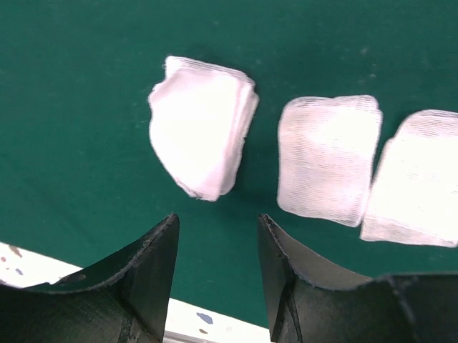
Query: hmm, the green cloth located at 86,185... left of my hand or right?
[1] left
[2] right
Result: 1
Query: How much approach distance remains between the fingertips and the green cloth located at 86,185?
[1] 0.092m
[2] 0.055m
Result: 2
